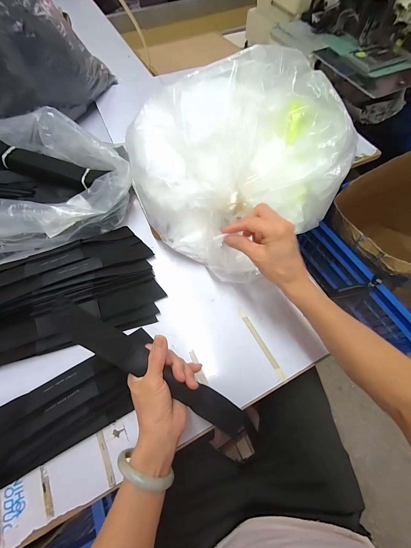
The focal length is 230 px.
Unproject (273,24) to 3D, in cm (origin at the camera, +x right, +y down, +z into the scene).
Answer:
(23.1, -85.6, 79.2)

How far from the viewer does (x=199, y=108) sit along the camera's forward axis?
359 mm

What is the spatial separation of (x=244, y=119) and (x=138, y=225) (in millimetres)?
298

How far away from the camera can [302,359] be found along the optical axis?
1.319 ft

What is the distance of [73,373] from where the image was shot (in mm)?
380

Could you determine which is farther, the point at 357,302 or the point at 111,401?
the point at 357,302

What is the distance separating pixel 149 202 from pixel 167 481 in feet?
1.31

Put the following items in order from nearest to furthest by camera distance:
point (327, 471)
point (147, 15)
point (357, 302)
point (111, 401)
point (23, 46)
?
point (111, 401), point (327, 471), point (23, 46), point (357, 302), point (147, 15)

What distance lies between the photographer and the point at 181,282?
468 mm

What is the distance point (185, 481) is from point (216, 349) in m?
0.22

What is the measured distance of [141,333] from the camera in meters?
0.40

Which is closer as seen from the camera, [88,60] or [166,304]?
[166,304]

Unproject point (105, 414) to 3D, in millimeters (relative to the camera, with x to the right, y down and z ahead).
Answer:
(-154, 217, 357)

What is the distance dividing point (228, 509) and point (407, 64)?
1.15 metres

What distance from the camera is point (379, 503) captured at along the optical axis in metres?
0.84

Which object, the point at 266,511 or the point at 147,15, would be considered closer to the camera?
the point at 266,511

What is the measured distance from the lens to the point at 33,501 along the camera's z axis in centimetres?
32.1

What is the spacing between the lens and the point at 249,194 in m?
0.40

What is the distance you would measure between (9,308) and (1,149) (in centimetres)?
34.9

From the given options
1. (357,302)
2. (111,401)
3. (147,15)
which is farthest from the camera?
(147,15)

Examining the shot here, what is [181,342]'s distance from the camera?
41.8 centimetres

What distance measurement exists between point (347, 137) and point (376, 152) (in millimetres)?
325

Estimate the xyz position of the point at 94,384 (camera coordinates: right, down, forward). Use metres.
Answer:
(-0.177, 0.176, 0.368)
